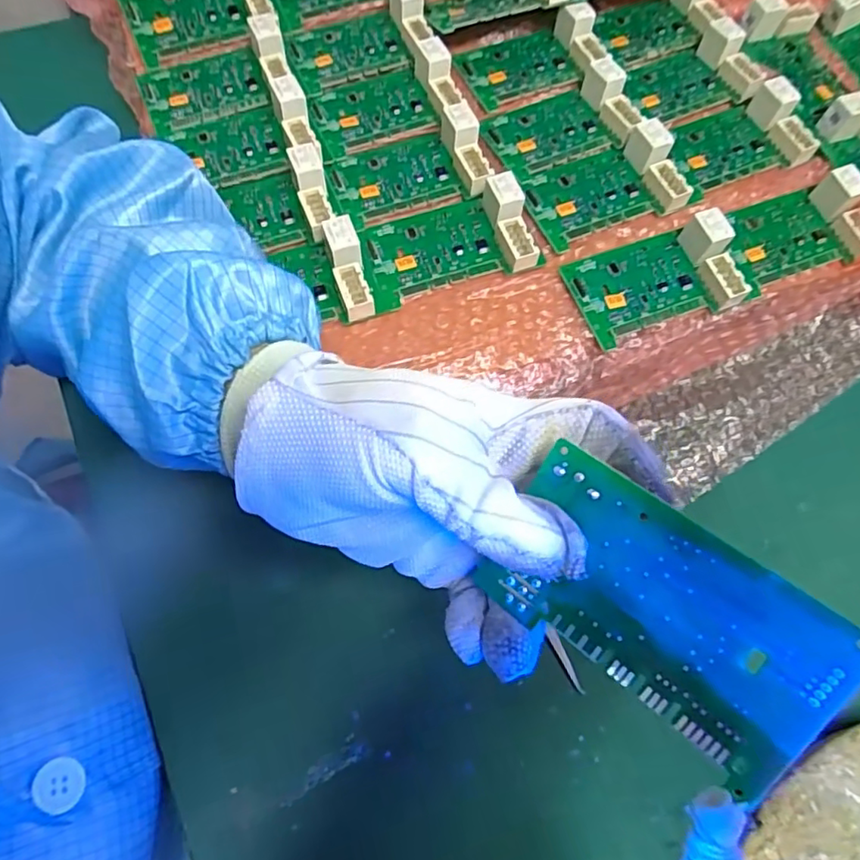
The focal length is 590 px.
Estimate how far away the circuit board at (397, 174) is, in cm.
36.5
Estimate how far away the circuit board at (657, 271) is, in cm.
34.3
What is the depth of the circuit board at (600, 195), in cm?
36.5
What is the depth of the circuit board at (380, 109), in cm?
38.4
